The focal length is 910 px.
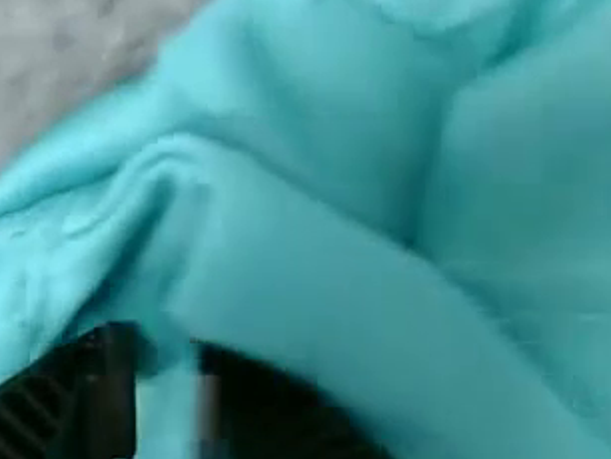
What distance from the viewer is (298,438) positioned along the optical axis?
10.6cm

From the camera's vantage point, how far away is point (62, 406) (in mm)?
109

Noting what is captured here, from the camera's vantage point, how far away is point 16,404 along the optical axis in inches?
4.26

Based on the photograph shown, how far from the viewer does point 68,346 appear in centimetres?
12.2
